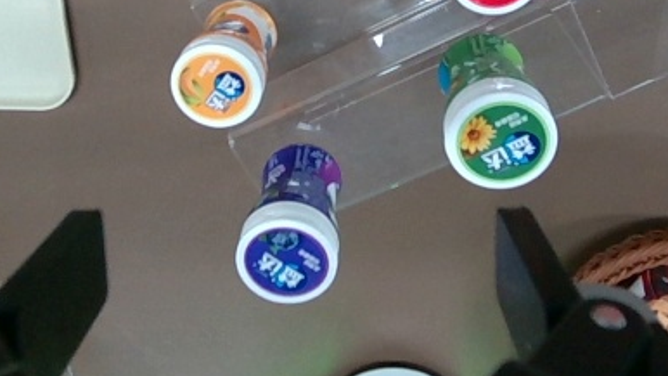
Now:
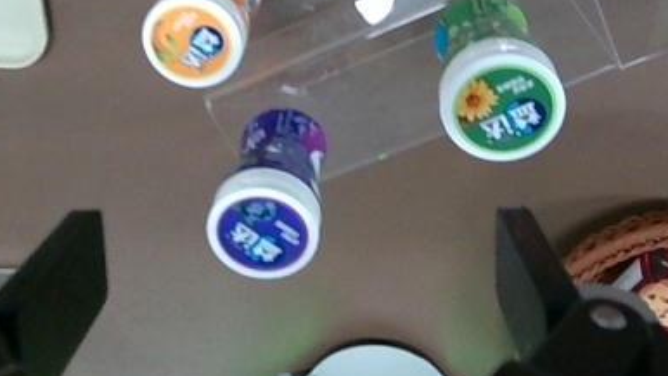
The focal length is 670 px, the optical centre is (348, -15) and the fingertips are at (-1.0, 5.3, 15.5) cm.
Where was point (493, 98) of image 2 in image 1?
[492, 133]
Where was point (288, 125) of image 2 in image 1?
[306, 160]
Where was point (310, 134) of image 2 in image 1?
[326, 167]
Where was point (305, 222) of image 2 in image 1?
[325, 250]
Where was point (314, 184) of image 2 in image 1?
[331, 214]
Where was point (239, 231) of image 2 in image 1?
[265, 260]
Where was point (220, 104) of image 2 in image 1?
[242, 142]
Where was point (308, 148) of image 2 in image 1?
[325, 180]
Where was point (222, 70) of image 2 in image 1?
[244, 110]
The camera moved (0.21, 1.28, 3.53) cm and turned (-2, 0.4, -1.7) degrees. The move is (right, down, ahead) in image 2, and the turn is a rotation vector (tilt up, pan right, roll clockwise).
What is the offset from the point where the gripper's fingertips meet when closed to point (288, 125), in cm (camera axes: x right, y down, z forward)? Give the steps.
Same point in image 1: (306, 160)
Lens distortion: small
Corrected for the turn = (306, 160) rotated by (2, -0.4, 1.7) degrees = (297, 134)
Parallax in x = 297 - 288 = 9 px, too small to triangulate
Depth by eye ≈ 37.6 cm
Right of the camera = (x - centre x) · depth / focal length = (288 - 348) · 37.6 / 670 = -3.4 cm
Down from the camera = (y - centre y) · depth / focal length = (125 - (-15)) · 37.6 / 670 = 7.9 cm
From the fingertips = (right, down, depth) - fingertips = (-3.4, 7.9, 37.6) - (-1.0, 5.3, 15.5) = (-2.4, 2.6, 22.1) cm
Between the fingers? no
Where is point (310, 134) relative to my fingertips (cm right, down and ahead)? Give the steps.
Same point in image 1: (326, 167)
Lens distortion: small
Corrected for the turn = (326, 167) rotated by (2, -0.4, 1.7) degrees = (317, 141)
Parallax in x = 317 - 310 = 7 px, too small to triangulate
Depth by eye ≈ 38.1 cm
Right of the camera = (x - centre x) · depth / focal length = (310 - 348) · 38.1 / 670 = -2.2 cm
Down from the camera = (y - centre y) · depth / focal length = (134 - (-15)) · 38.1 / 670 = 8.5 cm
From the fingertips = (right, down, depth) - fingertips = (-2.2, 8.5, 38.1) - (-1.0, 5.3, 15.5) = (-1.2, 3.2, 22.6) cm
Between the fingers? no
